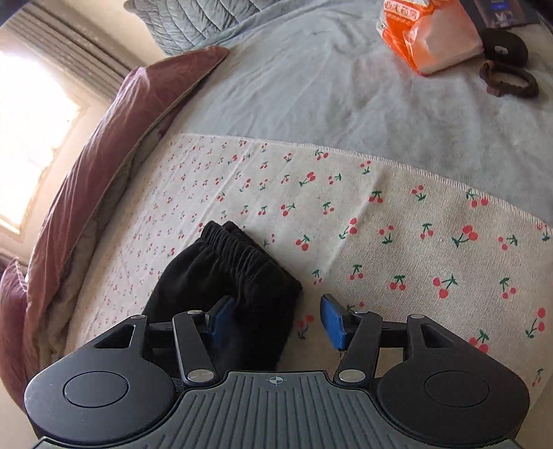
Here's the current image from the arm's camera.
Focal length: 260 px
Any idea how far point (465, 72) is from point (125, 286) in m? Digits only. 0.596
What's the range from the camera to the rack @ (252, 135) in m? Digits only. No rack visible.
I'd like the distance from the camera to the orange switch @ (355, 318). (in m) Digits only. Not visible.
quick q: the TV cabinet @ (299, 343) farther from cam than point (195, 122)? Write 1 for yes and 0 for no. Not visible.
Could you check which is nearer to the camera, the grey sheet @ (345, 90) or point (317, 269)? point (317, 269)
